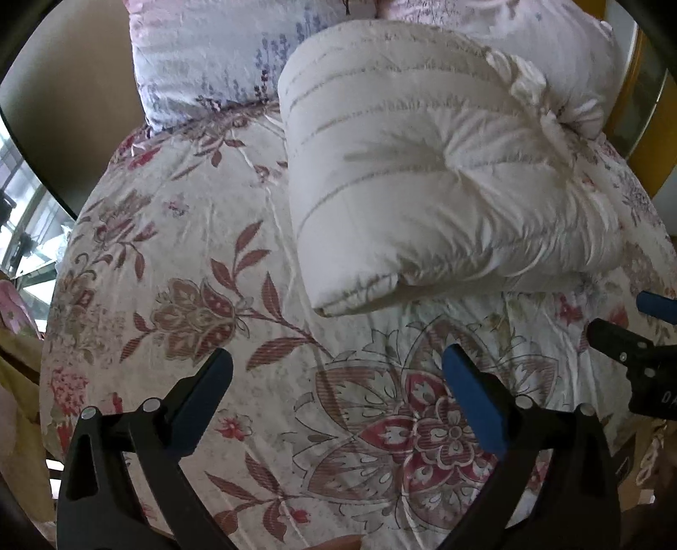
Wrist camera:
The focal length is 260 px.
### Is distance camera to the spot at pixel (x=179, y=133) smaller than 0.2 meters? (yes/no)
no

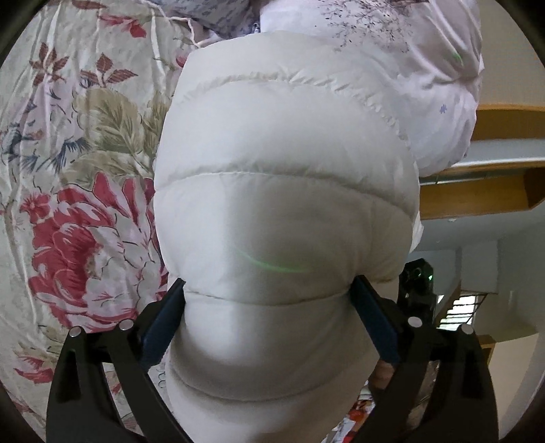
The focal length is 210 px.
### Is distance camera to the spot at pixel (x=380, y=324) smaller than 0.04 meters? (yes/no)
no

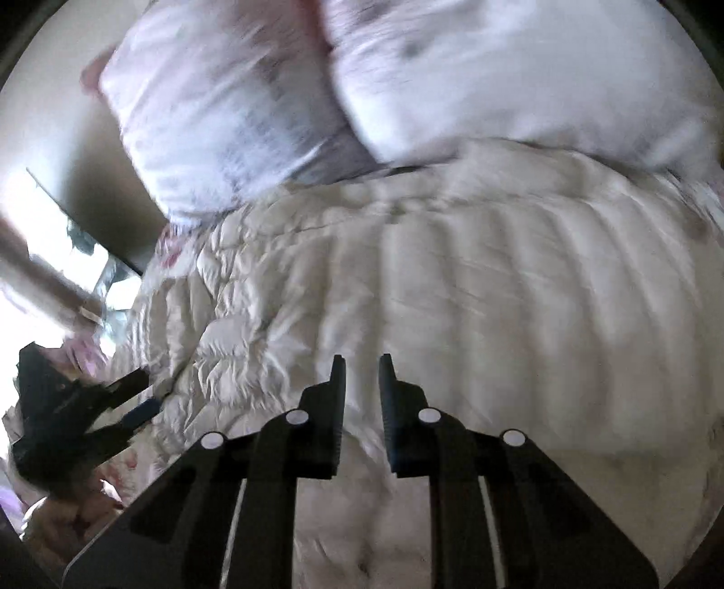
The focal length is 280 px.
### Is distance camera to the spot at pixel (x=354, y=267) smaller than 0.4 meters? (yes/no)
yes

